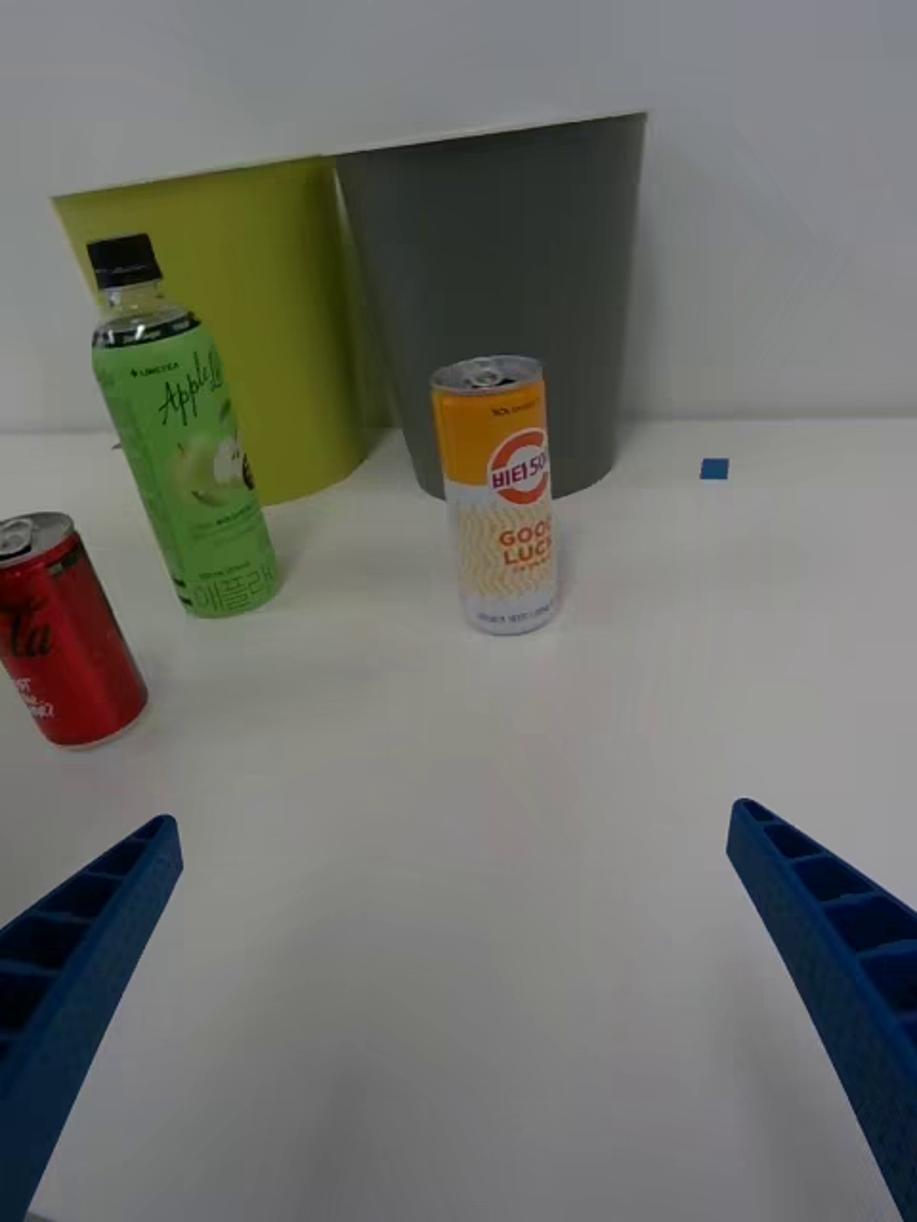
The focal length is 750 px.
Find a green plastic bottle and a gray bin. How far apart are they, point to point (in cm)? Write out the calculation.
Green plastic bottle: pixel (186, 457), depth ~ 39.6 cm
Gray bin: pixel (516, 251), depth ~ 43.0 cm
Gap in the image plane ~ 21.8 cm
Depth gap = 43.0 - 39.6 = 3.4 cm
Total distance = sqrt(gap in the image plane**2 + depth gap**2) = sqrt(21.8**2 + 3.4**2) = 22.1 cm
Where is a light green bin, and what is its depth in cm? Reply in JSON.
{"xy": [247, 289], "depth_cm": 49.5}
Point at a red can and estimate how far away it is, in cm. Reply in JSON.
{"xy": [63, 629], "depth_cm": 33.1}
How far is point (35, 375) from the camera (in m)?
0.801
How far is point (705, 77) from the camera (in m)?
0.500
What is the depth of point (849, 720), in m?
0.318
